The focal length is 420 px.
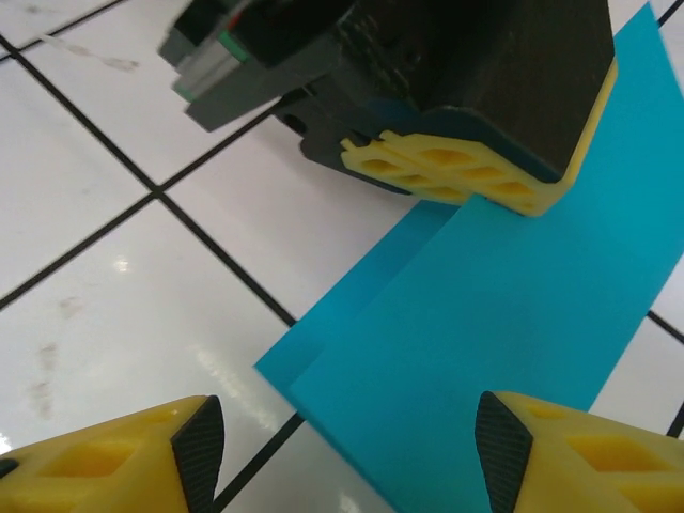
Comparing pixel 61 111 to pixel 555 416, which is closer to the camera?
pixel 555 416

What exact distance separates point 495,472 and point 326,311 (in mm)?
81

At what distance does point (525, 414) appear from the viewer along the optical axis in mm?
77

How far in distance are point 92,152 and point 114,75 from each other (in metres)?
0.04

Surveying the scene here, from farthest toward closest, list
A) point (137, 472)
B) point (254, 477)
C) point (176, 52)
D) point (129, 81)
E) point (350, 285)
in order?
point (129, 81) → point (350, 285) → point (254, 477) → point (176, 52) → point (137, 472)

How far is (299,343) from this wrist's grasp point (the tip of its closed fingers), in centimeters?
5.7

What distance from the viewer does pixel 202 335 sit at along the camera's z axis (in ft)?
0.48

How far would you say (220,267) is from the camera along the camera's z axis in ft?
0.51

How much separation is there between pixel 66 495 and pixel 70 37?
0.21m

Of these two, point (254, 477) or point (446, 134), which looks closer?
point (446, 134)

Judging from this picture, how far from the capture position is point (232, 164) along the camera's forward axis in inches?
6.87

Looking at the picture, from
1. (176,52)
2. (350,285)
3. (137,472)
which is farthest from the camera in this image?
(350,285)

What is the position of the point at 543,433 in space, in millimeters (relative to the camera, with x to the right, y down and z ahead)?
(34, 29, 70)

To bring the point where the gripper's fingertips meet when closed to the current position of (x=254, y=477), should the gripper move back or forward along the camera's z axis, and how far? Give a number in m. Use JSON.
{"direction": "forward", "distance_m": 0.037}

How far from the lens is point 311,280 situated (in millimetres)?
158

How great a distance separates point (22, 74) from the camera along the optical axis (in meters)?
0.18

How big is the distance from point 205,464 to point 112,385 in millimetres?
71

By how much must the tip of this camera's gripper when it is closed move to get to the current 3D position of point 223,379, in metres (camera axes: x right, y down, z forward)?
(-0.041, 0.005, 0.048)

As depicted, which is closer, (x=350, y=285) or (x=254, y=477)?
(x=254, y=477)

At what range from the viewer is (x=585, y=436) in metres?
0.07

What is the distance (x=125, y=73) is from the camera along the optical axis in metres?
0.19

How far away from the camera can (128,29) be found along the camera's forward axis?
0.20 m

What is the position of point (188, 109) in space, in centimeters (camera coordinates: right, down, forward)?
(-3.8, -3.8, 10.5)

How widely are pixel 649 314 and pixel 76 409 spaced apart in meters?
0.21

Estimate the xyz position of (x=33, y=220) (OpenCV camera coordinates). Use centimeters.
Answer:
(-11.6, -1.5, 15.7)

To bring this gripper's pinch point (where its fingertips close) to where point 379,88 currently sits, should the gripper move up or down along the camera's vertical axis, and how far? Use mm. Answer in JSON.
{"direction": "up", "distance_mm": 62}

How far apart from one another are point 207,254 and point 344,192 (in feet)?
0.20
